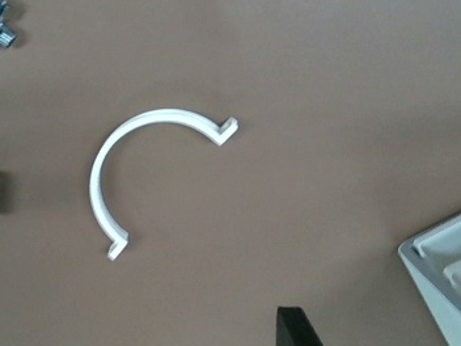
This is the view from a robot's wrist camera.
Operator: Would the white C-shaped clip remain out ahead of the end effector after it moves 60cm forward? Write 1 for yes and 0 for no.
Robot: 0
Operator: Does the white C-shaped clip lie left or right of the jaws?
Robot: For the white C-shaped clip, it's right.
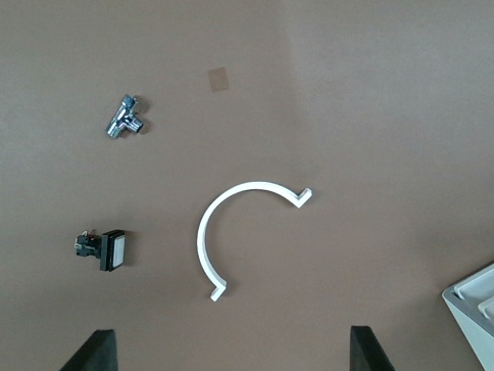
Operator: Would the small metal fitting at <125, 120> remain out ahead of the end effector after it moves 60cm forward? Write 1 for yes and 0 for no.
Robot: 0
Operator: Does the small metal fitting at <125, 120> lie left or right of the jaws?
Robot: For the small metal fitting at <125, 120>, it's left.
